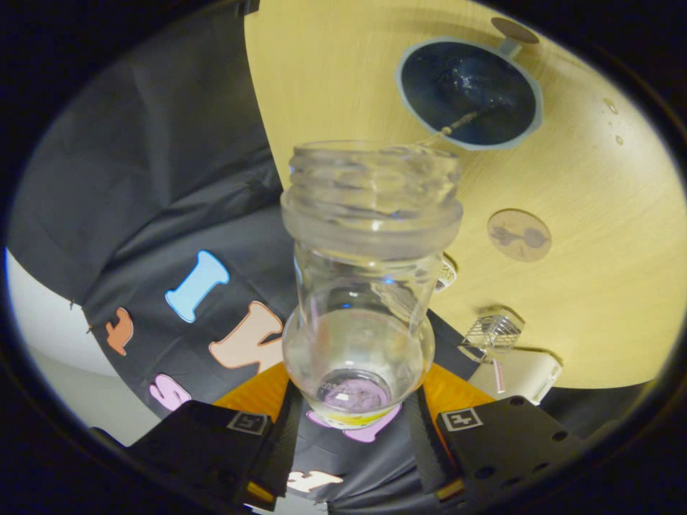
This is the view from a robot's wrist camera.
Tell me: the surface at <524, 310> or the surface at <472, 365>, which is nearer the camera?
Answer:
The surface at <524, 310> is closer to the camera.
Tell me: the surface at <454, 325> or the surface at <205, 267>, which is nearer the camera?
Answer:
The surface at <454, 325> is closer to the camera.
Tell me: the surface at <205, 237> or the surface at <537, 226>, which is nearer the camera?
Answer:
The surface at <537, 226> is closer to the camera.
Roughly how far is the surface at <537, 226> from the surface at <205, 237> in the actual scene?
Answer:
Somewhere around 99.2 cm.
